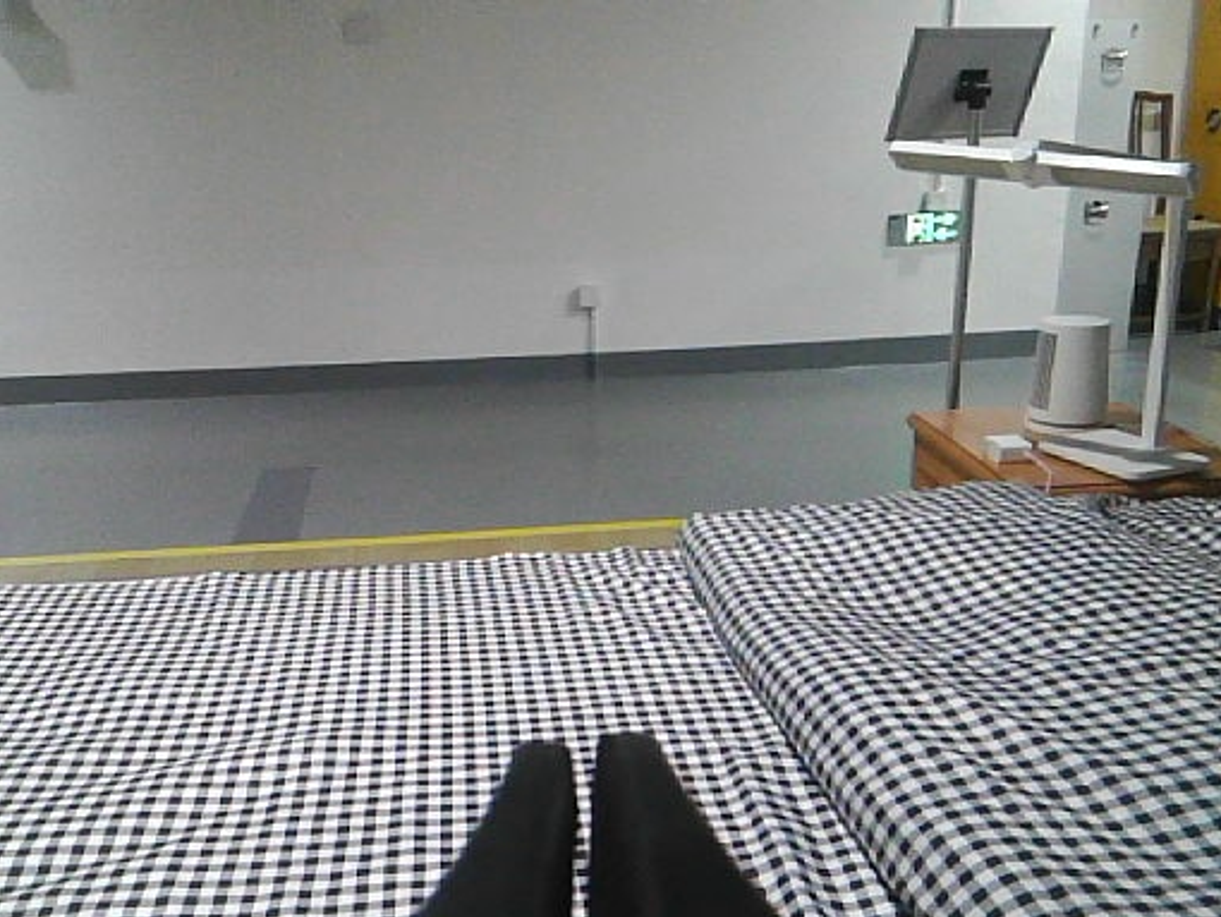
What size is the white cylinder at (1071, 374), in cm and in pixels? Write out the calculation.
Actual size ~ 18.0 cm
Opposite edges: (1066, 424), (1078, 314)
Size in the image = sqrt((1078 - 1066)**2 + (424 - 314)**2) = 111 px
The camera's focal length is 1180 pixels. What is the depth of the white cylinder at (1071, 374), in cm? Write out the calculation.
Depth = focal length * actual size / size in the image = 1180 * 18.0 / 111 = 191.4 cm
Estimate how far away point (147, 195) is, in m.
4.358
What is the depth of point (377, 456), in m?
3.804
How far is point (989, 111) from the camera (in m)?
2.250
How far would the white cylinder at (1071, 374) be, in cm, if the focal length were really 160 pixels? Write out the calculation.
Depth = focal length * actual size / size in the image = 160 * 18.0 / 111 = 25.9 cm
